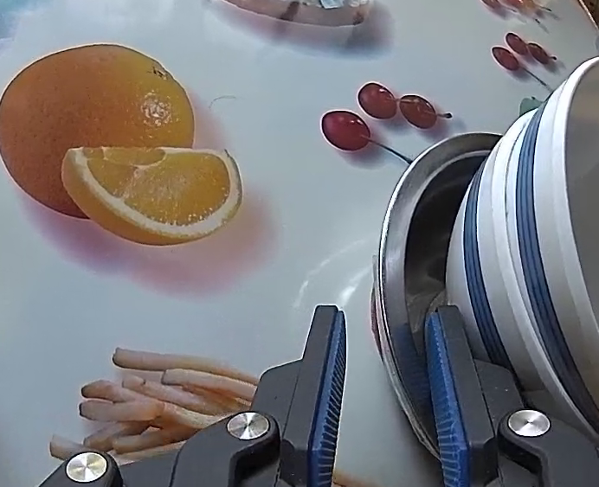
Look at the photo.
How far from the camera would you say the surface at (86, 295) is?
Approximately 13.4 cm.
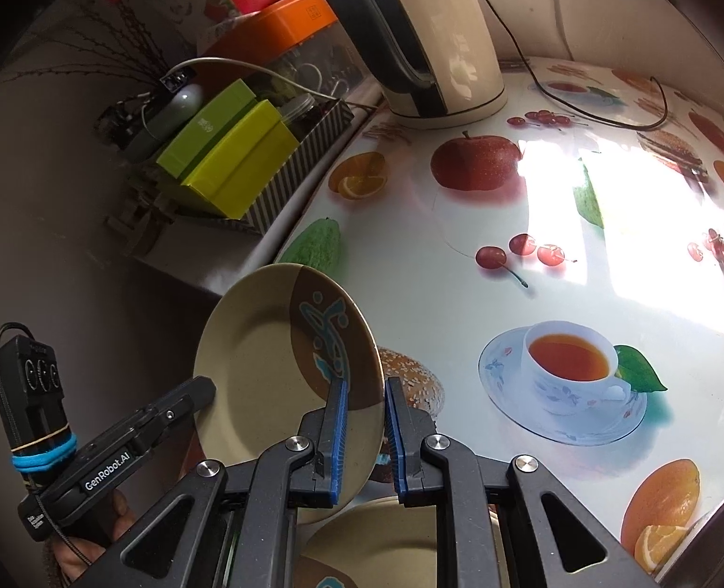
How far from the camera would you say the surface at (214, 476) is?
Approximately 5.8 cm.
